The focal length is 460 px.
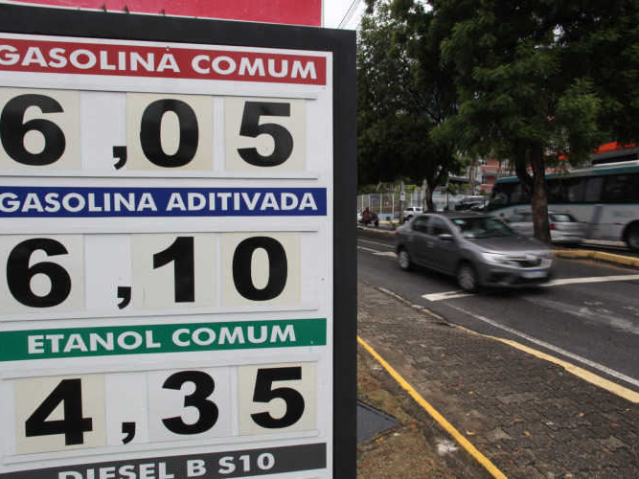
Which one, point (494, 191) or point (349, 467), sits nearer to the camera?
point (349, 467)

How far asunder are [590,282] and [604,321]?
3247 millimetres

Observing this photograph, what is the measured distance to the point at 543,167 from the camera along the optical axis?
50.4 ft

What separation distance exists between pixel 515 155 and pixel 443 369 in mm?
10743

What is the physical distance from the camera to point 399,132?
917 inches

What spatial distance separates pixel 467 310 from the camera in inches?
307

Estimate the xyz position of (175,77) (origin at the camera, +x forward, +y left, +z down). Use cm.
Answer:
(152, 48, -54)

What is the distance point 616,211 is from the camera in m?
16.3

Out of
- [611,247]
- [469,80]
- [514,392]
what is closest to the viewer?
[514,392]

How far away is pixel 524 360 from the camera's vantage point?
5.15 metres

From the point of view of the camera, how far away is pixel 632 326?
6.79 m

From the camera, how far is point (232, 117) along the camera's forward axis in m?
1.56

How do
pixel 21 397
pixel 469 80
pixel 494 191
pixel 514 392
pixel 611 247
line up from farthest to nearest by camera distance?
1. pixel 494 191
2. pixel 611 247
3. pixel 469 80
4. pixel 514 392
5. pixel 21 397

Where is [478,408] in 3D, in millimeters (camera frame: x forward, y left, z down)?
(3947, -1353, 1441)

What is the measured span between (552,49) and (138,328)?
14980 mm

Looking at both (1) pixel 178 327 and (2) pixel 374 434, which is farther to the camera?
(2) pixel 374 434

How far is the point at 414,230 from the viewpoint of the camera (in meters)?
11.3

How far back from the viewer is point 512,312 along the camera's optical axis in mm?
7611

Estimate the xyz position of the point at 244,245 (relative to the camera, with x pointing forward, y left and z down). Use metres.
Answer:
(1.59, 0.26, 0.02)

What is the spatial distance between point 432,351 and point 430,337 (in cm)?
57

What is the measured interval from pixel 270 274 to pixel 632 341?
20.7 ft

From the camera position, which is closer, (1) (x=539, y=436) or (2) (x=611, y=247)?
(1) (x=539, y=436)

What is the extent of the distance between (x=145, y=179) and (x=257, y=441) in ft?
3.22
